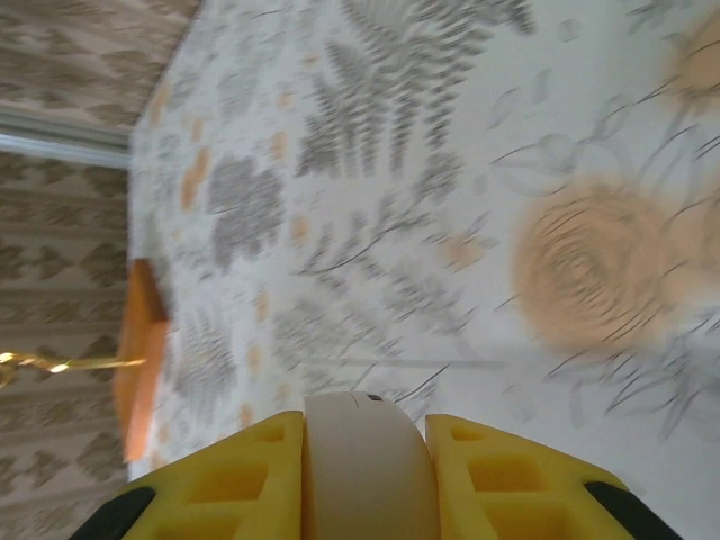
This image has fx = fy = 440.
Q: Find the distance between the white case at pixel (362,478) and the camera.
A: approximately 2.9 in
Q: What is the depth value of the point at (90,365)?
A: approximately 19.2 in
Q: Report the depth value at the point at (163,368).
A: approximately 18.0 in
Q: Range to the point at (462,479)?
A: approximately 2.5 in
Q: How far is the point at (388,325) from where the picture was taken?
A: approximately 7.0 in
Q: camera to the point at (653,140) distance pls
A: approximately 4.1 in
